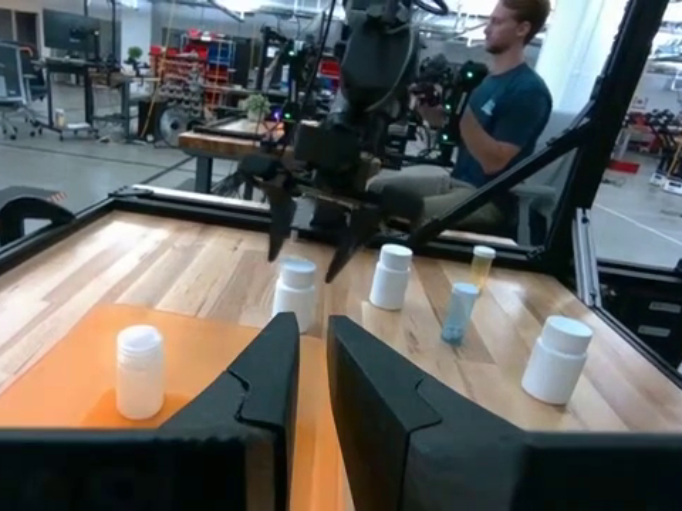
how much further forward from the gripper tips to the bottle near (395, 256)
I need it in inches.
15.7 inches.

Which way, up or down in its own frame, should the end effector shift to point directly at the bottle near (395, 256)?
Down.

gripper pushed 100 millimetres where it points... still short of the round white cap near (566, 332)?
Yes.

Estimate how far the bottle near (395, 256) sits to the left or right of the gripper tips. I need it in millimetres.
Right by 126 millimetres.

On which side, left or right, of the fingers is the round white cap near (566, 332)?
Right.

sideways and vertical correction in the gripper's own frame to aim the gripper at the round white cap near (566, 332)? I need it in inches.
Right by 9.3 inches and down by 5.3 inches.

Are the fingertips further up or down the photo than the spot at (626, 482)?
Up.

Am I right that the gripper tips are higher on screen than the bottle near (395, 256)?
No.

